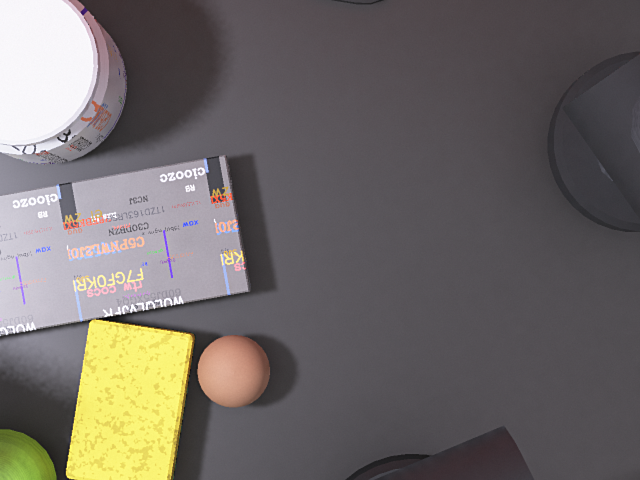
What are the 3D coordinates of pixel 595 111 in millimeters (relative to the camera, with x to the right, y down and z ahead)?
(136, -63, 875)

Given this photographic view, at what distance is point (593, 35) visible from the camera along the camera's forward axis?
39.32 inches

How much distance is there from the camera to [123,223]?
0.971 metres

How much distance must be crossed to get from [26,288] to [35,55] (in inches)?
5.70

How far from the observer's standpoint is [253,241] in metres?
0.997

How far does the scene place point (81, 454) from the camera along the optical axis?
966mm

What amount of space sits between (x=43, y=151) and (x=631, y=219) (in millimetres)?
317

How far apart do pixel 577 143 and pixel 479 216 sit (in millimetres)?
72

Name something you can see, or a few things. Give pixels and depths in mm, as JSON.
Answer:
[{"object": "ball", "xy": [233, 371], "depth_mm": 955}]

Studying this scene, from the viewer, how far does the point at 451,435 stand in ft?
3.263

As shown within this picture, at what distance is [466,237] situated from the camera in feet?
3.270

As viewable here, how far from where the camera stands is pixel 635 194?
2.898 ft

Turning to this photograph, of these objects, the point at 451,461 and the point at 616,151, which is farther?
the point at 616,151

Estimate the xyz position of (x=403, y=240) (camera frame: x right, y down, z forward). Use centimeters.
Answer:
(4.7, 0.0, 99.7)

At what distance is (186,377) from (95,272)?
7.6 cm

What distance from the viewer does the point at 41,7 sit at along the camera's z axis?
0.890 metres

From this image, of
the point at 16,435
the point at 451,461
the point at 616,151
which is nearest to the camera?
the point at 451,461

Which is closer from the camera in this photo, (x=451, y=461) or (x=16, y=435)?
(x=451, y=461)
